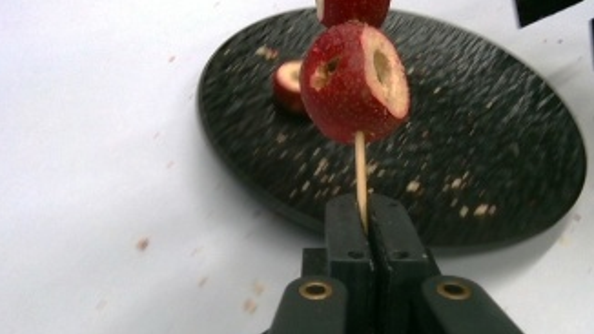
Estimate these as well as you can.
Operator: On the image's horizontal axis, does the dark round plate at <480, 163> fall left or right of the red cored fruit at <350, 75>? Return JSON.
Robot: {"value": "right"}
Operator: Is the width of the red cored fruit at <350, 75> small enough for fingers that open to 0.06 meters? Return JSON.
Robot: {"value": true}
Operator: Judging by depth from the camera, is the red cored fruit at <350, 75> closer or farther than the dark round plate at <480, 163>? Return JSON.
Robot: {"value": "closer"}
